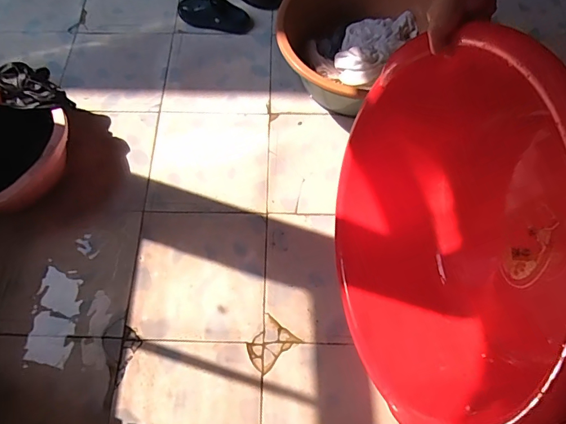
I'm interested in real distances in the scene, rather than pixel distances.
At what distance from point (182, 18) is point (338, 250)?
2.833ft

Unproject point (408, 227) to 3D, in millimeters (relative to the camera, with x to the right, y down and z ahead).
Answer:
(261, 31, 905)

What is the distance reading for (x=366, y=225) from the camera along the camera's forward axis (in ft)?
3.012

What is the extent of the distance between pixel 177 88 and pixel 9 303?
697 millimetres

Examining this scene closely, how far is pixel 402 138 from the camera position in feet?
2.769

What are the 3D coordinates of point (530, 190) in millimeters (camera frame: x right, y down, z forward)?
(480, -44, 850)

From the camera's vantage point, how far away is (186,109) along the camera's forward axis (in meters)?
1.182

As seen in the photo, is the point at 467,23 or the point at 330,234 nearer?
the point at 467,23

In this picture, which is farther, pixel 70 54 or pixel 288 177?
pixel 70 54

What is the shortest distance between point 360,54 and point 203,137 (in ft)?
1.522

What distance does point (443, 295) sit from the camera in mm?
881

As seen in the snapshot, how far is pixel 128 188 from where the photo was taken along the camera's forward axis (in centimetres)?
106.2

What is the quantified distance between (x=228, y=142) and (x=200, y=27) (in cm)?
42.1

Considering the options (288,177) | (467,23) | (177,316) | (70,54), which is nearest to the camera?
(467,23)

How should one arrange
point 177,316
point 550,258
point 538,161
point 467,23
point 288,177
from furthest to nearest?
point 288,177 > point 177,316 > point 538,161 > point 550,258 > point 467,23

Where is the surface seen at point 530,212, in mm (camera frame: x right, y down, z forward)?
(481, -1, 853)

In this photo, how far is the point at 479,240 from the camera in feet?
2.899

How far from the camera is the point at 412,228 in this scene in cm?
90.4

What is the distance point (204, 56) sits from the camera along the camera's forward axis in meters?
1.263

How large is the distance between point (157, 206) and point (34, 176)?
0.276m

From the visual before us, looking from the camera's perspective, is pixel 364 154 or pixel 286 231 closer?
pixel 364 154

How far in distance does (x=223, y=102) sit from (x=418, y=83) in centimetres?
60.5

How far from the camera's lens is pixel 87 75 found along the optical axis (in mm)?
1198
